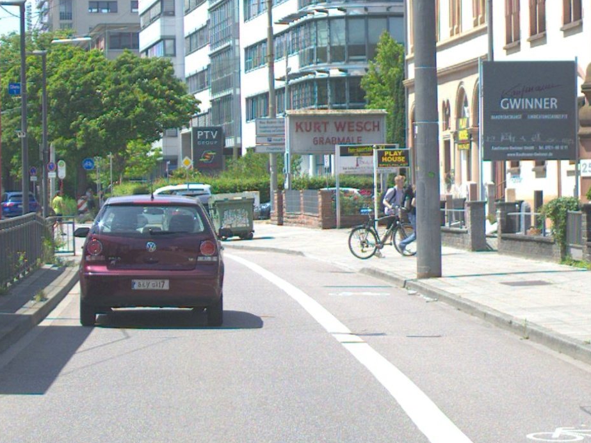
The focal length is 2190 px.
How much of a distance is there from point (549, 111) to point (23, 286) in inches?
882

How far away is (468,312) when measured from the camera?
28062 mm

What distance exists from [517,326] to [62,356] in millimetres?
6543

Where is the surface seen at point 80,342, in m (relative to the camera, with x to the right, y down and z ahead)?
(-2.19, 1.23, 22.30)

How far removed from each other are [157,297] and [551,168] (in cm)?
3380

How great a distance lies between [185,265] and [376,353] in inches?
135

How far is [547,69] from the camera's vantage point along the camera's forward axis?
160 feet

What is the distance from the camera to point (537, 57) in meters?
57.4

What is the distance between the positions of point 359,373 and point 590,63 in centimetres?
3372

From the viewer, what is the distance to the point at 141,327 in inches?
984

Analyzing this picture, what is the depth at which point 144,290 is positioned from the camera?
2319 cm

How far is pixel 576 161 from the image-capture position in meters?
49.0

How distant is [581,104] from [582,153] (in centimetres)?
109

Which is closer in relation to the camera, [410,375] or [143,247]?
[410,375]

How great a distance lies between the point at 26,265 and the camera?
3002 cm

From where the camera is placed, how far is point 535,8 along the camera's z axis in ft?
190

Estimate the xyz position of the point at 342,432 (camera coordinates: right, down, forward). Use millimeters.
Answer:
(301, 1357, 14214)

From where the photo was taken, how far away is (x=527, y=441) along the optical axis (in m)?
13.7

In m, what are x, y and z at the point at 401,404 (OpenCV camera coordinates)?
(0.78, 1.33, 16.03)
